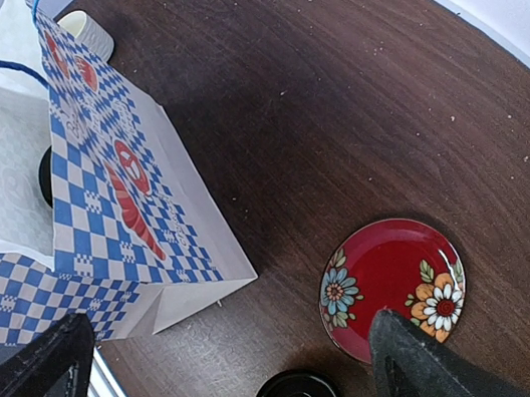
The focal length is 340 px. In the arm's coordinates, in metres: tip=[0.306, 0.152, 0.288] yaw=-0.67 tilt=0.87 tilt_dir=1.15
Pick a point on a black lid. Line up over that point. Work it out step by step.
Black lid: at (291, 384)
Going straight down, the gripper lands at: (303, 306)
Error right in the picture ~ -0.011 m
Error up in the picture ~ -0.080 m
Picture right, in the arm's axes = (cos(yaw), sin(yaw)) = (cos(-0.67), sin(-0.67)) = (0.784, -0.621)
Picture up, in the arm's axes = (-sin(yaw), cos(yaw)) = (0.621, 0.784)
Move = error right * picture right + error up * picture up = -0.011 * (0.784, -0.621) + (-0.080) * (0.621, 0.784) = (-0.058, -0.056) m
Target = tip + move = (0.306, 0.152) + (-0.058, -0.056) = (0.248, 0.096) m
Distance to move = sqrt((-0.058)**2 + (-0.056)**2) = 0.081 m
Lined up before the move (within 0.02 m)? 0.081 >= 0.02, so no
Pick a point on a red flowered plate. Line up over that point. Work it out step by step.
Red flowered plate: at (398, 266)
Going straight down, the gripper lands at: (303, 306)
Error right in the picture ~ 0.105 m
Error up in the picture ~ 0.032 m
Picture right, in the arm's axes = (cos(yaw), sin(yaw)) = (cos(-0.67), sin(-0.67)) = (0.784, -0.621)
Picture up, in the arm's axes = (-sin(yaw), cos(yaw)) = (0.621, 0.784)
Move = error right * picture right + error up * picture up = 0.105 * (0.784, -0.621) + 0.032 * (0.621, 0.784) = (0.102, -0.040) m
Target = tip + move = (0.306, 0.152) + (0.102, -0.040) = (0.408, 0.112) m
Distance to move = sqrt(0.102**2 + (-0.040)**2) = 0.110 m
Lined up before the move (within 0.02 m)? 0.110 >= 0.02, so no
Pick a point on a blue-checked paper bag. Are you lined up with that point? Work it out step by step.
Blue-checked paper bag: at (135, 249)
Going straight down, the gripper lands at: (303, 306)
Error right in the picture ~ -0.073 m
Error up in the picture ~ 0.039 m
Picture right, in the arm's axes = (cos(yaw), sin(yaw)) = (cos(-0.67), sin(-0.67)) = (0.784, -0.621)
Picture up, in the arm's axes = (-sin(yaw), cos(yaw)) = (0.621, 0.784)
Move = error right * picture right + error up * picture up = -0.073 * (0.784, -0.621) + 0.039 * (0.621, 0.784) = (-0.033, 0.076) m
Target = tip + move = (0.306, 0.152) + (-0.033, 0.076) = (0.273, 0.228) m
Distance to move = sqrt((-0.033)**2 + 0.076**2) = 0.083 m
Lined up (within 0.02 m)? 0.083 >= 0.02, so no
